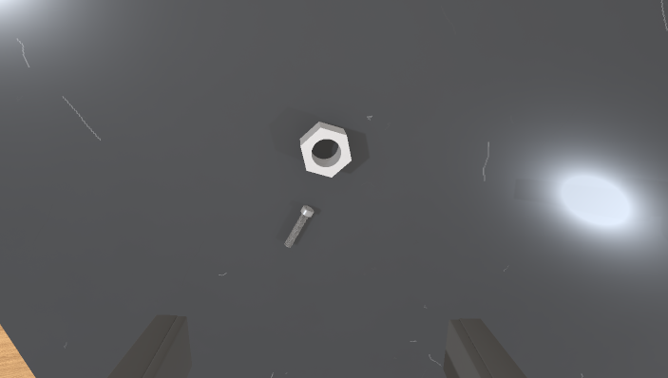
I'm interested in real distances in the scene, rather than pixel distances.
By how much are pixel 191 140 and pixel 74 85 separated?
82mm

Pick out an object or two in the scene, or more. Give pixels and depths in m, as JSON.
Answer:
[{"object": "bolt", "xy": [299, 224], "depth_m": 0.294}, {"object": "nut", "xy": [332, 161], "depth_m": 0.273}]

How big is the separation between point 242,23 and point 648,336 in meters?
0.461

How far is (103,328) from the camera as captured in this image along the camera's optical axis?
1.065 ft

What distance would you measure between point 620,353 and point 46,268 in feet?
1.738

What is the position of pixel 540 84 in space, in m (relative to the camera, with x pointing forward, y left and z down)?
(0.276, -0.143, -0.073)

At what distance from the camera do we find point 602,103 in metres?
0.287

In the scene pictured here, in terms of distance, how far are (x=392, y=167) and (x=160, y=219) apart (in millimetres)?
183

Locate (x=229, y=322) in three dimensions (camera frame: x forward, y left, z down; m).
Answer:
(0.335, 0.093, 0.118)

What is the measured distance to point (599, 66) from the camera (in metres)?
0.276

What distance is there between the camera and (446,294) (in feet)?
1.135

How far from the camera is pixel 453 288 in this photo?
13.53 inches

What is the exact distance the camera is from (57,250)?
0.950 feet

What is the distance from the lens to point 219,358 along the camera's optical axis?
0.351 m

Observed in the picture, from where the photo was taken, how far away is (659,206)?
12.97 inches
